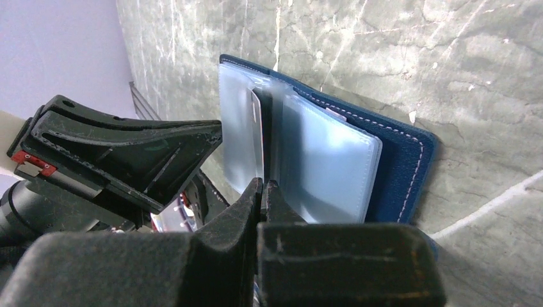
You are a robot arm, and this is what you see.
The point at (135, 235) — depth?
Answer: 3.4 cm.
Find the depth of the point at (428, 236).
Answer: 10.8 cm.
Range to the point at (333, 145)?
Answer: 12.1 cm.
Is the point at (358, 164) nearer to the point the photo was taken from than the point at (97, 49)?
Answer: Yes.
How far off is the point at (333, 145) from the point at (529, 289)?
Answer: 7.8 cm.
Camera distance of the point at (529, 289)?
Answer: 8.4 cm.
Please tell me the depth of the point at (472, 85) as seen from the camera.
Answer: 8.2 cm.
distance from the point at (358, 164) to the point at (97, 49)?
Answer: 60.4 cm.
